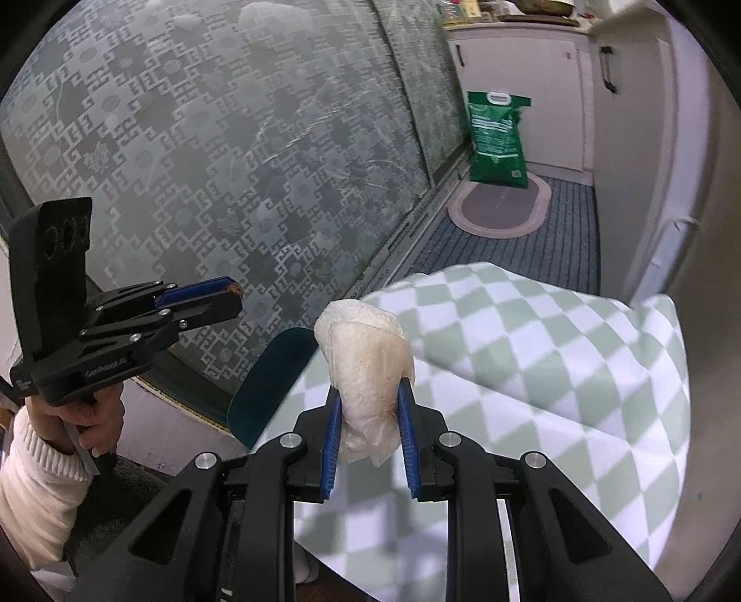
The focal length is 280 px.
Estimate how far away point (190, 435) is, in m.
0.397
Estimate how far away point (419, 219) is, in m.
0.909
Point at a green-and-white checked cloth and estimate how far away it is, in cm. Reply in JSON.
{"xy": [556, 371], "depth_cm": 14.1}
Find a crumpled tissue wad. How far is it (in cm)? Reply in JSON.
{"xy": [363, 366], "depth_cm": 10.9}
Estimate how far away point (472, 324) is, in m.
0.184
